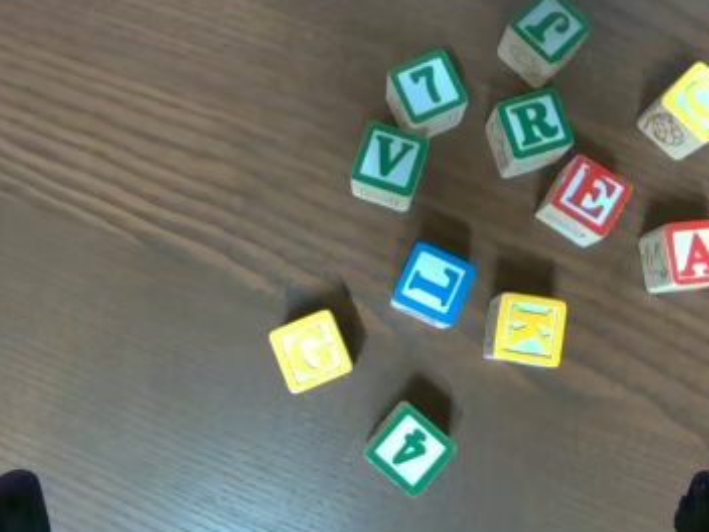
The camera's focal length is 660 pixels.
Q1. Which side of the blue cube @ [436, 285] needs a block so the yellow cube @ [309, 349] can't slide sideways into it, left or right, from the camera's view?
A1. Left.

Q2. Which direction, right or left, would the red-lettered wooden cube @ [583, 206] need to go to end up on the other side of the blue cube @ [436, 285] as seen by the camera?
A2. Left.

Q3. Sweeping the red-lettered wooden cube @ [583, 206] farther from the yellow cube @ [309, 349]: fingers go on which side of the red-lettered wooden cube @ [583, 206], right or left, in the camera view?
A3. Left.

Q4. If pixel rows were numbered from the bottom of the photo upward, which of the red-lettered wooden cube @ [583, 206] or the yellow cube @ [309, 349] would sit on a higher-numbered row?
A4. The red-lettered wooden cube.

